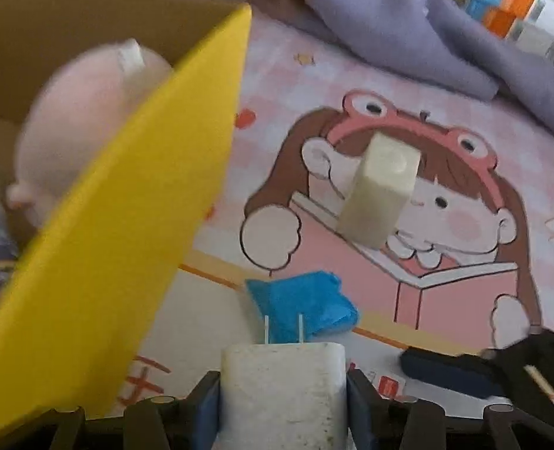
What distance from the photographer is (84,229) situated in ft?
0.34

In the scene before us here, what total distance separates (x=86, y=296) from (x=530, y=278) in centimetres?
27.8

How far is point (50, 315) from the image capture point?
97mm

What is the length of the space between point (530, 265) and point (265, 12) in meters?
0.34

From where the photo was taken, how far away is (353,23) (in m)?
0.36

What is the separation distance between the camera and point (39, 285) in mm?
88

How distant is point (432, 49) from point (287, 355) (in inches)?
13.57

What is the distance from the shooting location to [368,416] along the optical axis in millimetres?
97

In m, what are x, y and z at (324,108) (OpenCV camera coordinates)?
(0.036, -0.090, 0.331)

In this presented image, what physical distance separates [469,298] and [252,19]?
0.33 meters

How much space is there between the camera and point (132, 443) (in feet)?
0.24

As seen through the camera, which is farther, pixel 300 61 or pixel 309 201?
pixel 300 61

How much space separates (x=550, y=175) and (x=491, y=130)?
2.76 inches

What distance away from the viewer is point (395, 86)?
0.37 m

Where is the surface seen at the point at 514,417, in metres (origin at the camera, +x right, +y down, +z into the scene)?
(0.053, 0.042, 0.080)

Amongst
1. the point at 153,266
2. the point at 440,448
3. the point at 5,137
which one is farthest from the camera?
the point at 5,137

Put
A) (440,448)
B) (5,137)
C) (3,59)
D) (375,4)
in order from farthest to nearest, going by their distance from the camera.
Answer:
(375,4) > (5,137) > (3,59) > (440,448)

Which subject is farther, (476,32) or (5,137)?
(476,32)

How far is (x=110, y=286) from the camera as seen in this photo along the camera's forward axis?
5.27 inches

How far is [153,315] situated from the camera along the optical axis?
0.669ft

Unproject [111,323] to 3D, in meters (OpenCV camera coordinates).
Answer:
(-0.059, 0.034, 0.146)

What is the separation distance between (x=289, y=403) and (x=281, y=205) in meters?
0.16

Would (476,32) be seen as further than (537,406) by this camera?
Yes
